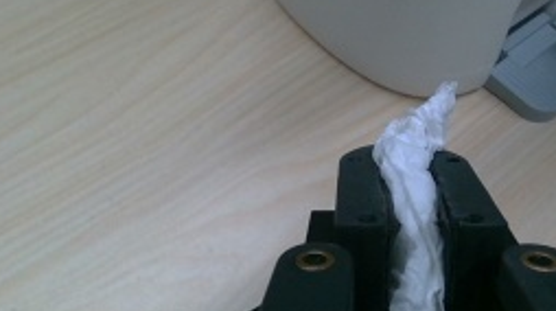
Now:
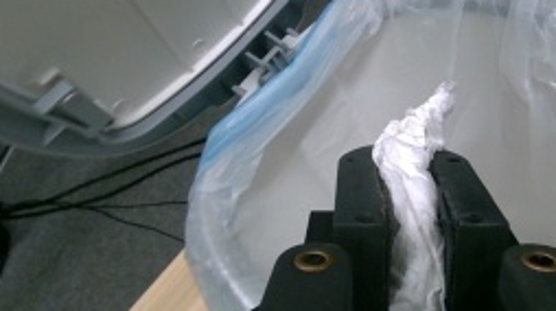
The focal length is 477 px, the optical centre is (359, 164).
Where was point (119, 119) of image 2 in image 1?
out of view
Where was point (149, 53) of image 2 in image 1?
out of view
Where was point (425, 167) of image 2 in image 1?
moved
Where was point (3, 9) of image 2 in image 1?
out of view
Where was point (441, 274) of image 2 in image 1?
moved
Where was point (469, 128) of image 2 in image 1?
out of view
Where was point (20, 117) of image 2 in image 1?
out of view
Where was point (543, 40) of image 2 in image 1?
out of view
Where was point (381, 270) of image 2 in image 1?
on the gripper
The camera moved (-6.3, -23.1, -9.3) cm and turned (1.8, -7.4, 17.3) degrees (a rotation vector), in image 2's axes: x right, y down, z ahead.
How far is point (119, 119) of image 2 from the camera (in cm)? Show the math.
In image 1: out of view, so can't triangulate
Depth ≈ 19.5 cm
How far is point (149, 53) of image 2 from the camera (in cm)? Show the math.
In image 1: out of view, so can't triangulate
Depth ≈ 19.1 cm
